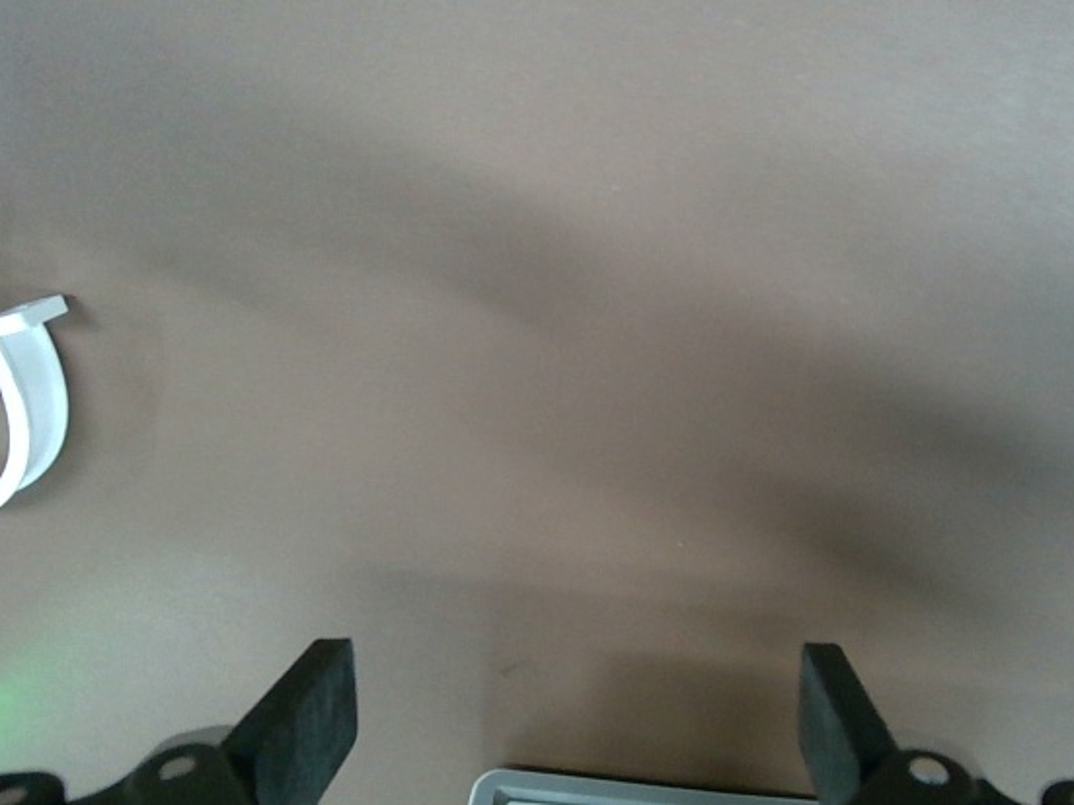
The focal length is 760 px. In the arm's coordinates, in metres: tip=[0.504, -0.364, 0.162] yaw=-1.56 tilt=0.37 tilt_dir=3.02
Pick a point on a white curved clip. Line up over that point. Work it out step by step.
White curved clip: at (26, 361)
Spot straight below the gripper: (619, 367)
Offset right in the picture ≈ -0.250 m
Offset up in the picture ≈ 0.007 m
Picture right, in the arm's axes = (cos(yaw), sin(yaw)) = (cos(-1.56), sin(-1.56)) = (0.011, -1.000)
Picture up, in the arm's axes = (-sin(yaw), cos(yaw)) = (1.000, 0.011)
Move = offset right × picture right + offset up × picture up = -0.250 × (0.011, -1.000) + 0.007 × (1.000, 0.011) = (0.004, 0.250) m
Target = tip + move = (0.504, -0.364) + (0.004, 0.250) = (0.508, -0.114) m
Length of the move = √(0.004² + 0.250²) = 0.250 m
Lined up already (within 0.02 m)? 0.250 ≥ 0.02, so no
